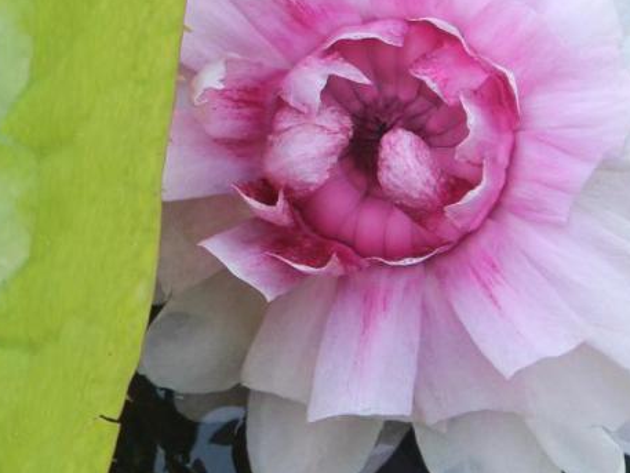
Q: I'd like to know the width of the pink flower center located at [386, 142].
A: 8.4 cm
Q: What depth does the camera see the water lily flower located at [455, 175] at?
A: 76.9 cm
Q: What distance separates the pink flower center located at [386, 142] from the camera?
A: 76.0 cm
